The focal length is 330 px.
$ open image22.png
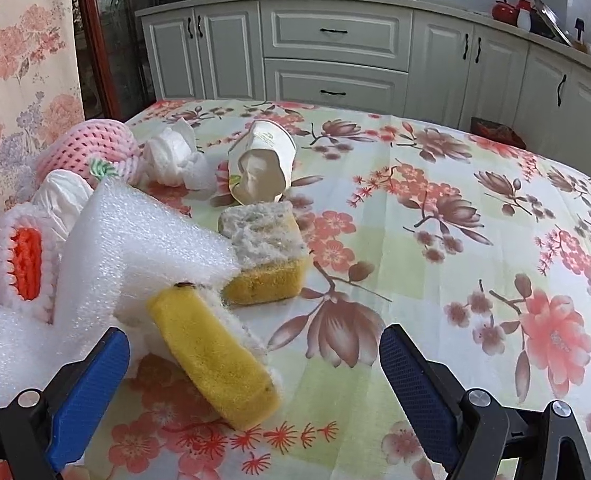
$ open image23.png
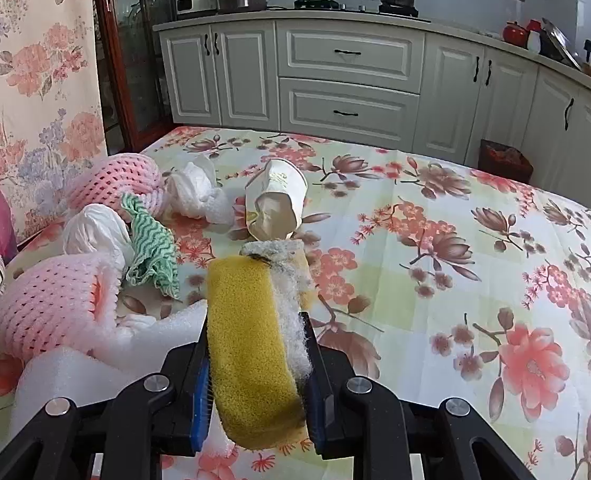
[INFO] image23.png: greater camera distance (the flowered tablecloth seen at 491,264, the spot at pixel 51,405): The flowered tablecloth seen at 491,264.
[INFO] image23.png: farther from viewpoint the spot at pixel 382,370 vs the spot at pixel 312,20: The spot at pixel 312,20.
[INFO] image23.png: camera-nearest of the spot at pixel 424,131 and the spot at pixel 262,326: The spot at pixel 262,326.
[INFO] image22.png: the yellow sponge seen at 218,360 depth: 11 cm.
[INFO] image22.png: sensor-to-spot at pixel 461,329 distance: 18 cm.
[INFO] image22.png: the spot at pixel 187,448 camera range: 13 cm.
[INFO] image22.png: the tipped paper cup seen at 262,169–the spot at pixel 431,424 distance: 21 cm.
